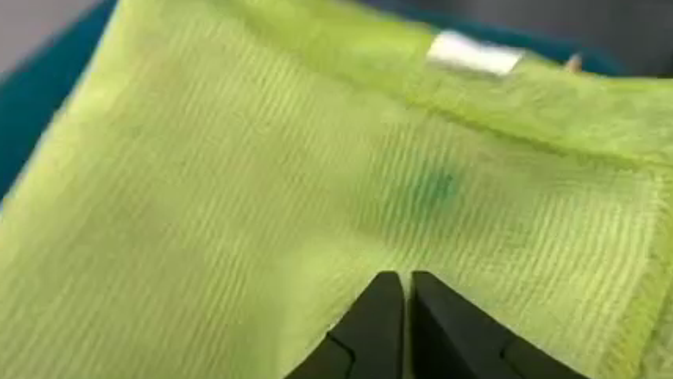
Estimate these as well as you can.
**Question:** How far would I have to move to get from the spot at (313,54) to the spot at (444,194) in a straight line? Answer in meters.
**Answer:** 0.057

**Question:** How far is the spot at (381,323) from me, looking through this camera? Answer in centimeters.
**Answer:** 7.9

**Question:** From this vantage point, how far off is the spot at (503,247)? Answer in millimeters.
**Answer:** 118

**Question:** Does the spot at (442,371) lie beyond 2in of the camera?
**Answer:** yes

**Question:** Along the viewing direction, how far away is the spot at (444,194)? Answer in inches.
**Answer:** 5.0

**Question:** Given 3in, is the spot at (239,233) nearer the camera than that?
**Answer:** no

